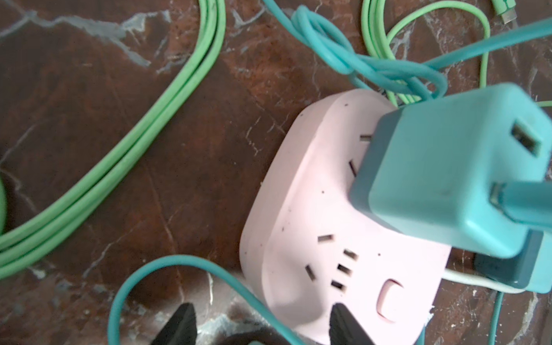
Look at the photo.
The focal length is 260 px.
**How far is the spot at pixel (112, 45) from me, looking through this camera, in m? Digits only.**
0.095

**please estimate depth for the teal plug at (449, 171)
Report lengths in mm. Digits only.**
73

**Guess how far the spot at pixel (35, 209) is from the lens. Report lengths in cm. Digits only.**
8.7

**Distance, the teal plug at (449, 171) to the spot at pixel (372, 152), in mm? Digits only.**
33

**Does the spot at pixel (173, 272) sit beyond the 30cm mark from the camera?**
no

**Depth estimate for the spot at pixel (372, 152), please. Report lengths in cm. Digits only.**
10.4

